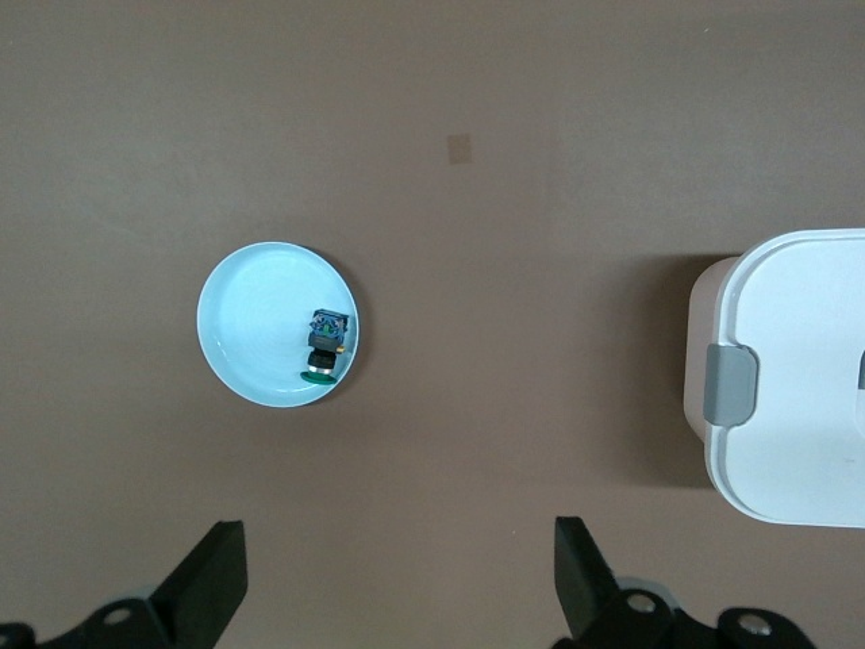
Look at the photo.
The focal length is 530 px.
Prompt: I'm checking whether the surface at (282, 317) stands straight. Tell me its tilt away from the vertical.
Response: 89°.

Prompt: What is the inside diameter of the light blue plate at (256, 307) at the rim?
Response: 17 cm.

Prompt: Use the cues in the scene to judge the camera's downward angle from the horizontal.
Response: 80°.

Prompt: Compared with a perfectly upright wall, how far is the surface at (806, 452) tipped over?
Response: 88°.

